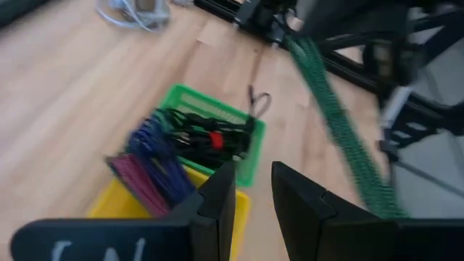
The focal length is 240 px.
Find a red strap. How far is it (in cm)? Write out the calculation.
Position in the image: (216, 136)
Endpoints: (215, 132), (220, 150)
Size in pixels = √((220 − 215)² + (150 − 132)²) = 19 px
Actual size ≈ 2.6 cm
Depth = focal length × actual size ÷ size in pixels = 240 × 2.6 ÷ 19 = 32.8 cm
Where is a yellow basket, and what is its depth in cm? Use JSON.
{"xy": [117, 205], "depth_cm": 26.9}
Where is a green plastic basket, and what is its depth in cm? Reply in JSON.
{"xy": [184, 98], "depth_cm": 35.8}
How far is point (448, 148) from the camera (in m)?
2.08
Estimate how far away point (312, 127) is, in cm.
47.7
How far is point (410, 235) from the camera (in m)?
0.04
